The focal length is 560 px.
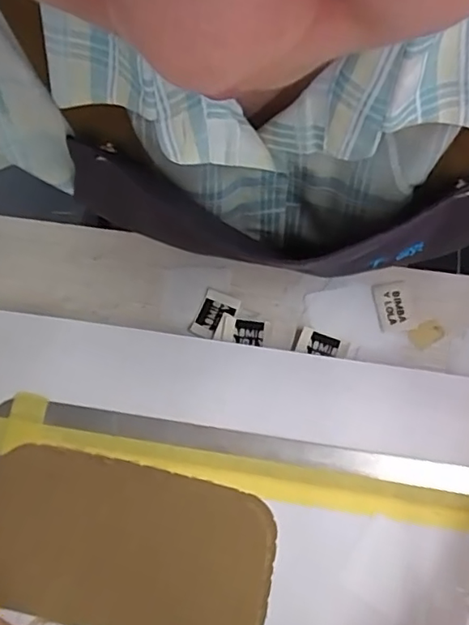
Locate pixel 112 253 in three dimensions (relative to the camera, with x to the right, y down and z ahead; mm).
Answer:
(-97, -47, 439)

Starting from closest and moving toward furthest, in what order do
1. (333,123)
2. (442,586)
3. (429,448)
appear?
(333,123), (442,586), (429,448)

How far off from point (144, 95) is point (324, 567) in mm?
294

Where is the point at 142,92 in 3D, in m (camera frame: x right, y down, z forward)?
(-0.038, -0.090, 0.228)

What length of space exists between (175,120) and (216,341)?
0.665 feet

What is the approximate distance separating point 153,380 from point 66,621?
0.163 metres

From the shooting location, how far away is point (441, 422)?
39.5 centimetres

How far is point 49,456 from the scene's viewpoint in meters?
0.373

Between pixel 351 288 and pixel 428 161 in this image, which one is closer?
pixel 428 161

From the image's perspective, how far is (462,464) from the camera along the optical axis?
0.386 meters

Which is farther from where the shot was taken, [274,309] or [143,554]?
[274,309]

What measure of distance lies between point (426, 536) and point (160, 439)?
181mm

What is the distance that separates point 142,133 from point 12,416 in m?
0.217

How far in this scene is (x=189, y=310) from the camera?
426 millimetres

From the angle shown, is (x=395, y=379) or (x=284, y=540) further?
(x=395, y=379)

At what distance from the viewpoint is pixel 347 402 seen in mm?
403

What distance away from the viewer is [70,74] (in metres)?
0.241

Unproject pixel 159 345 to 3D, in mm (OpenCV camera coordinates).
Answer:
(-56, 25, 417)

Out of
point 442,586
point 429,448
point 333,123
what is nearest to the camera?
point 333,123

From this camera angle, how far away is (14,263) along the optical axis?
437mm

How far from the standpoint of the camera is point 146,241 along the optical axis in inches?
17.25

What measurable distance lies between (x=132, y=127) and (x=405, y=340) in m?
0.253

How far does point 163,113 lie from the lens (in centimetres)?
23.3
